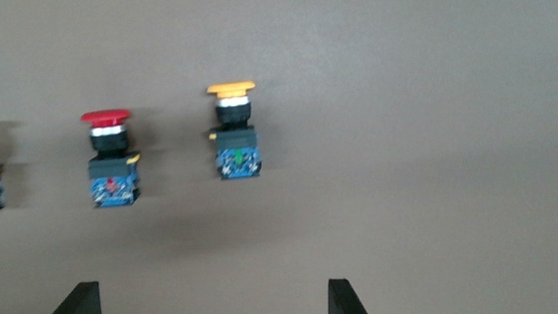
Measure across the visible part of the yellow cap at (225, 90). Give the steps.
Real span ≈ 3.6 cm
Edges: (208, 92), (253, 87)
Span in the image = √((253 − 208)² + (92 − 87)²) = 45 px
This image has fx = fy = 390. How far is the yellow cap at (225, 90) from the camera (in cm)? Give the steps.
Distance from the camera = focal length × real span / span in the image = 390 × 3.6 / 45 = 31.2 cm
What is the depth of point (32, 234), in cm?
34.6
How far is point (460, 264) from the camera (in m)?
0.364
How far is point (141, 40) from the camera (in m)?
0.328
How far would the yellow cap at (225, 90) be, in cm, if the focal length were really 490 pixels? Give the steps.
Distance from the camera = focal length × real span / span in the image = 490 × 3.6 / 45 = 39.2 cm
